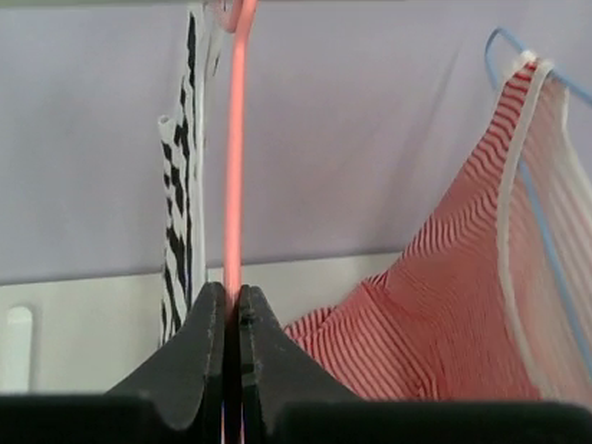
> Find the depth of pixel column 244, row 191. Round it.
62 centimeters
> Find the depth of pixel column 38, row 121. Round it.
49 centimeters
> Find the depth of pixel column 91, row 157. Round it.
54 centimeters
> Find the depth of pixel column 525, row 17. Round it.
51 centimeters
